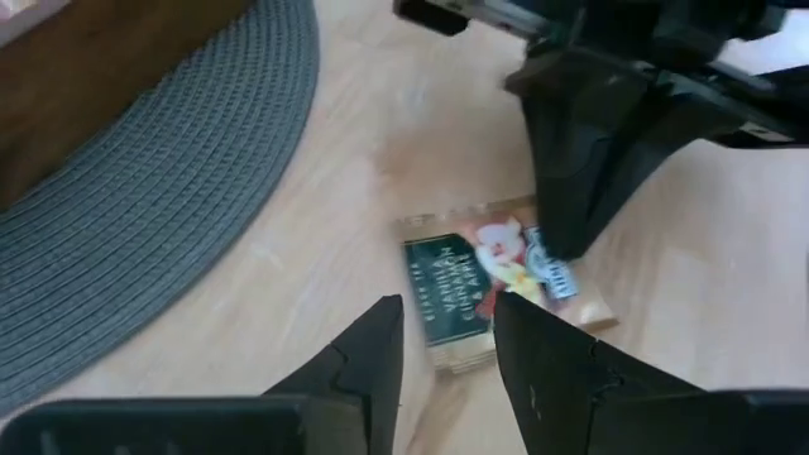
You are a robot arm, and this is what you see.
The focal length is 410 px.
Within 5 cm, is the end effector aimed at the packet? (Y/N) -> Y
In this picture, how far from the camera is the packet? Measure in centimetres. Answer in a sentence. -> The packet is at a depth of 17.5 cm.
